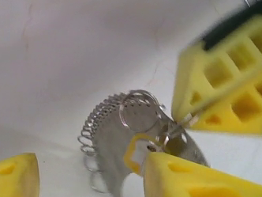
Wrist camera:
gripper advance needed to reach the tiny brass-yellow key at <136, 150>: 5.4 centimeters
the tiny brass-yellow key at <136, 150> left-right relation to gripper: right
